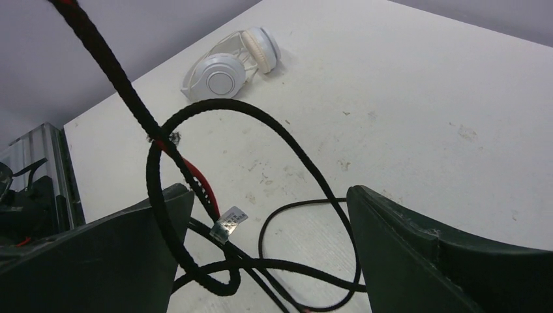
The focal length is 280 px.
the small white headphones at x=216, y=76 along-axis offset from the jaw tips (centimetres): 33.1
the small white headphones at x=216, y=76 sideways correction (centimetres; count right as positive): -9.6
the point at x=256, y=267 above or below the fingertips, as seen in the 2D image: below
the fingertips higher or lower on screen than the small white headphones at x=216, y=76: lower
